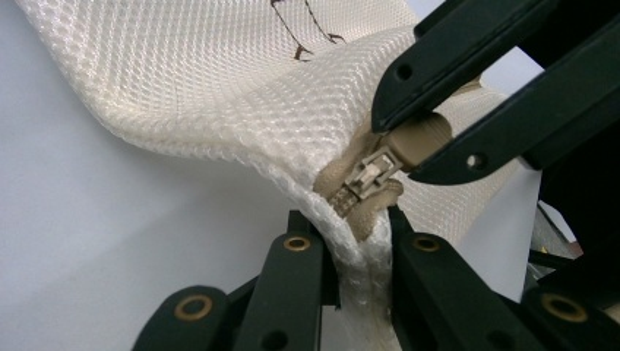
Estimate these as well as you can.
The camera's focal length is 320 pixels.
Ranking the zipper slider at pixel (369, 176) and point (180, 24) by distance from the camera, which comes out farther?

point (180, 24)

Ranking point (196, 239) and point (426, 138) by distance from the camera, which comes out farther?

point (196, 239)

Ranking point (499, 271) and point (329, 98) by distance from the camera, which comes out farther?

point (499, 271)

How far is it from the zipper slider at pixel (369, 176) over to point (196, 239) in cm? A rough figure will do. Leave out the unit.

7

